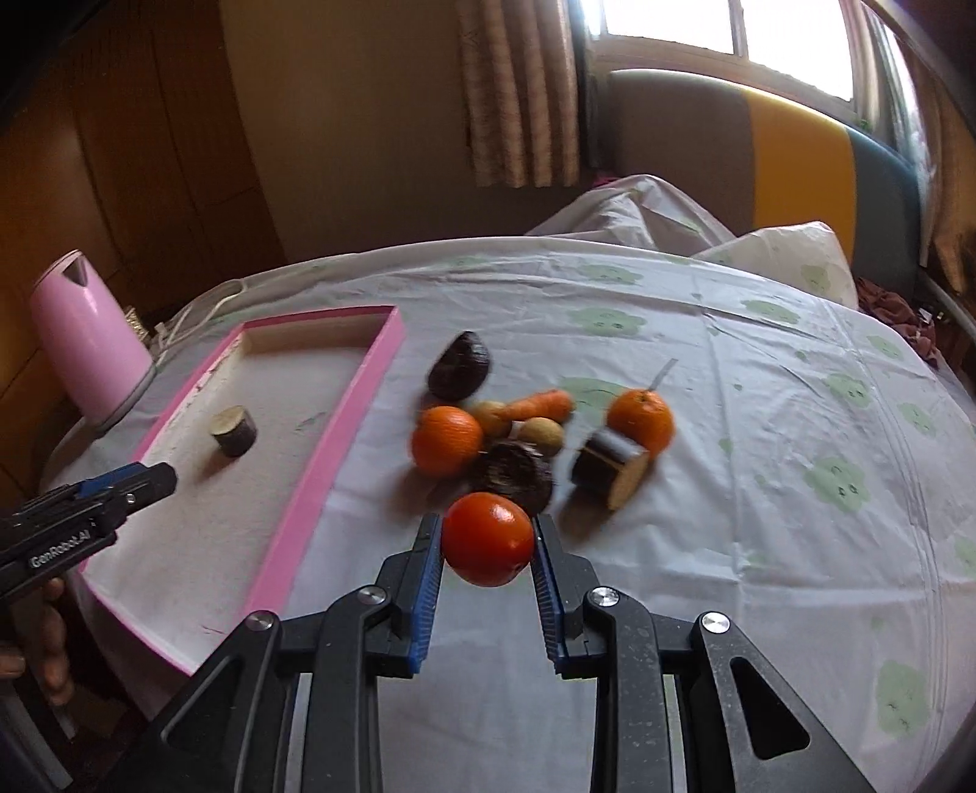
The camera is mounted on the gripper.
To reach the carrot, which way would the pink-edged tray at (218, 552) need to slide across the image, right or left? Answer: right
The small red tomato at (486, 535) stays where it is. Does the pink-edged tray at (218, 552) need to be moved left or right to reach it? Answer: right
Camera-relative depth: does the small red tomato at (486, 535) move closer or farther to get to the pink-edged tray at (218, 552)? Answer: farther
Would a finger opening of 0.061 metres be wide enough for the small red tomato at (486, 535)? Answer yes or no. Answer: yes
